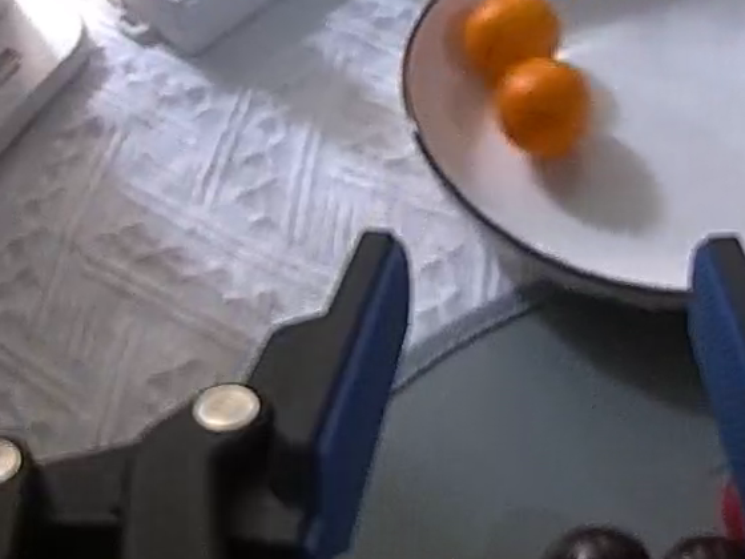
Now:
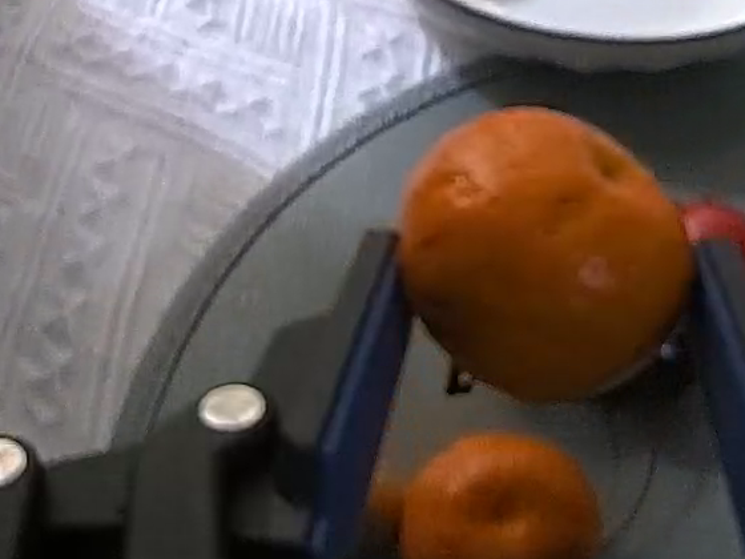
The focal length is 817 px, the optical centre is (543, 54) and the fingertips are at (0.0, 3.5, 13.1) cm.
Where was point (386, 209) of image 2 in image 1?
[450, 446]
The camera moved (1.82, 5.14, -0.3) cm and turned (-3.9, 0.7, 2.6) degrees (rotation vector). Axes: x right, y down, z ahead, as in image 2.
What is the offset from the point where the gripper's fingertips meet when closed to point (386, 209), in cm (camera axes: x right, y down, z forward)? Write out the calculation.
Same point in image 1: (450, 446)
Lens distortion: too large to triangulate
Depth ~ 20.9 cm
Right of the camera ~ -4.1 cm
Down from the camera ~ 4.1 cm
Offset = (right, down, depth) - fingertips = (-4.1, 4.1, 20.9) - (0.0, 3.5, 13.1) = (-4.1, 0.6, 7.8) cm
Between the fingers? no
